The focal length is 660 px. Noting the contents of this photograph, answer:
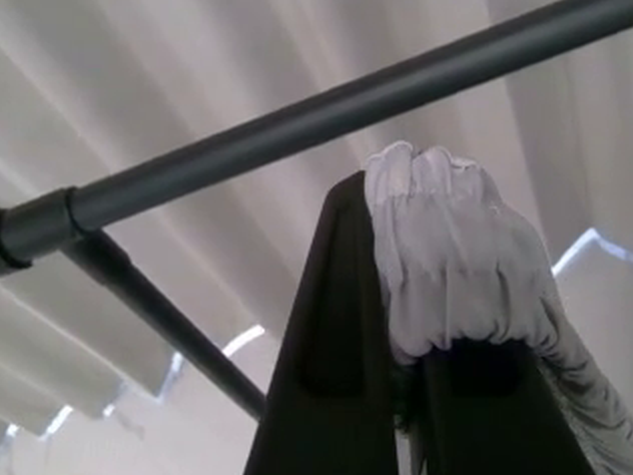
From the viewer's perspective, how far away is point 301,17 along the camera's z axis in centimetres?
94.8

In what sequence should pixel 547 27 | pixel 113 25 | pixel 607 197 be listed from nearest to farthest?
pixel 547 27
pixel 113 25
pixel 607 197

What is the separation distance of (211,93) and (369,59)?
0.261m

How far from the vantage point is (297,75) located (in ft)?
3.396

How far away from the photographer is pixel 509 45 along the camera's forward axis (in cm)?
25.6

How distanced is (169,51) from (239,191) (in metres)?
0.338

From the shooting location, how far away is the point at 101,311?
143.1 cm

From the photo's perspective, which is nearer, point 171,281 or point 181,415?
point 171,281

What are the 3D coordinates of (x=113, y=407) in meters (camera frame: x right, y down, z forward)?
(-0.529, 0.442, 1.699)

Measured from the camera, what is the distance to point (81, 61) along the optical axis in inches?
37.93

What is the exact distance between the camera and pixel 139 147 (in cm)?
109.6

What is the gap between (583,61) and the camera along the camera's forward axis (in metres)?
1.059

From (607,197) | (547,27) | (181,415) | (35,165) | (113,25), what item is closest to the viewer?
(547,27)

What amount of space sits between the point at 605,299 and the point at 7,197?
47.50 inches

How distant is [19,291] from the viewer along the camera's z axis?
1297 mm

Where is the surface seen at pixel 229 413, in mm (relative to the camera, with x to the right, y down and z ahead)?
(-207, 419, 1556)

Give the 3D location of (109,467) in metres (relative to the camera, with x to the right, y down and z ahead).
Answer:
(-0.505, 0.561, 1.595)

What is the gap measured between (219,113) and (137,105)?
0.133 m

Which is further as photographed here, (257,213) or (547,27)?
(257,213)

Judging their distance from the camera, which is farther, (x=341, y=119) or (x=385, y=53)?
(x=385, y=53)

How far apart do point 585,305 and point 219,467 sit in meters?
0.893

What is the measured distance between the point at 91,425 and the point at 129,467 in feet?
0.614

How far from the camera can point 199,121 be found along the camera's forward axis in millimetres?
1085
